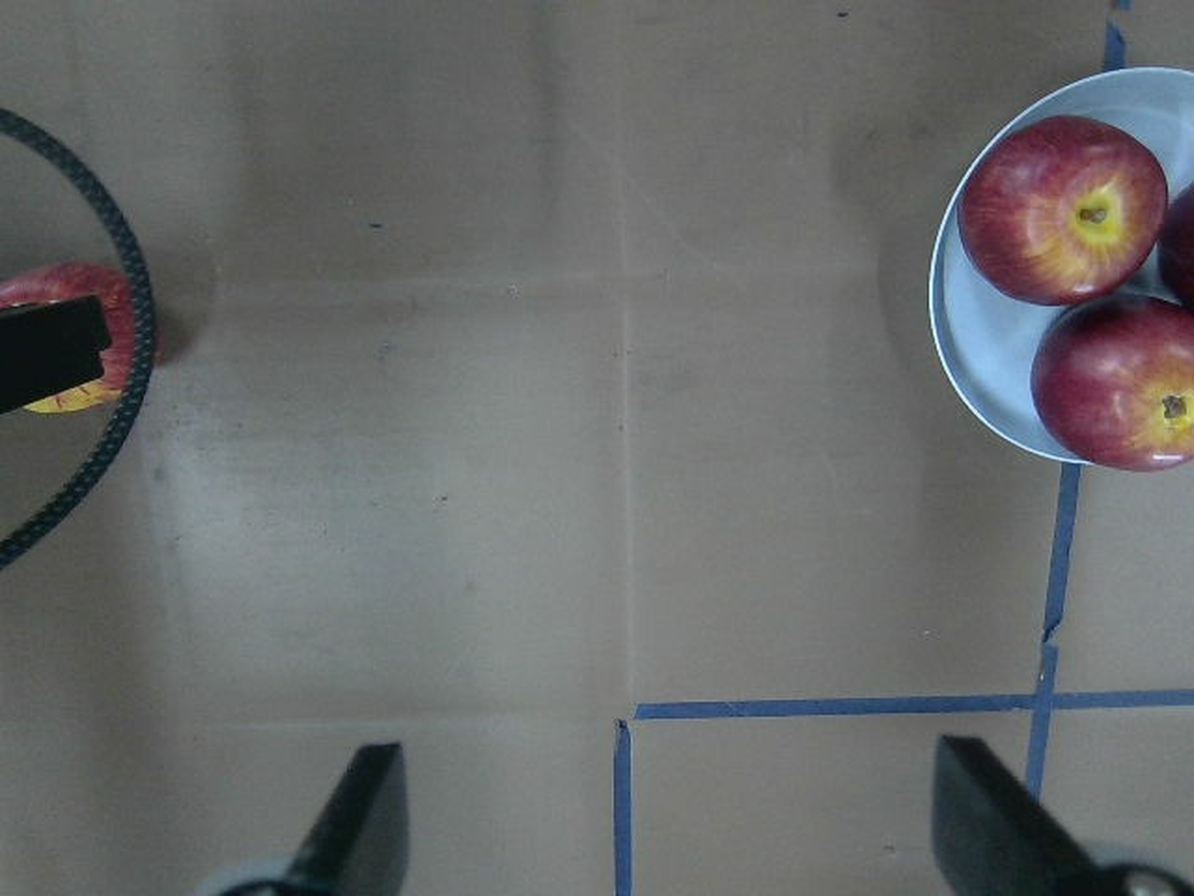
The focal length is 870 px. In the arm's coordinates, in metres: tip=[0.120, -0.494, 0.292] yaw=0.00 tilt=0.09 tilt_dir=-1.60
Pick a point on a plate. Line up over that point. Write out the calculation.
Plate: at (989, 335)
Going straight down, the gripper lands at: (628, 454)
Error right in the image ~ 0.181 m
Error up in the image ~ 0.057 m
Image right, in the arm's axes = (cos(yaw), sin(yaw)) = (cos(0.00), sin(0.00)) = (1.000, 0.000)
Image up, in the arm's axes = (-sin(yaw), cos(yaw)) = (0.000, 1.000)
Move = error right * image right + error up * image up = 0.181 * (1.000, 0.000) + 0.057 * (0.000, 1.000) = (0.181, 0.057) m
Target = tip + move = (0.120, -0.494) + (0.181, 0.057) = (0.301, -0.437) m
Distance to move = sqrt(0.181**2 + 0.057**2) = 0.190 m
Already lined up (within 0.02 m)? 0.190 >= 0.02, so no
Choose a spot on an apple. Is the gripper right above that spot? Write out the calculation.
Apple: at (1068, 196)
Going straight down, the gripper lands at: (628, 454)
Error right in the image ~ 0.179 m
Error up in the image ~ 0.117 m
Image right, in the arm's axes = (cos(yaw), sin(yaw)) = (cos(0.00), sin(0.00)) = (1.000, 0.000)
Image up, in the arm's axes = (-sin(yaw), cos(yaw)) = (0.000, 1.000)
Move = error right * image right + error up * image up = 0.179 * (1.000, 0.000) + 0.117 * (0.000, 1.000) = (0.179, 0.117) m
Target = tip + move = (0.120, -0.494) + (0.179, 0.117) = (0.299, -0.377) m
Distance to move = sqrt(0.179**2 + 0.117**2) = 0.214 m
Lined up (within 0.02 m)? 0.214 >= 0.02, so no
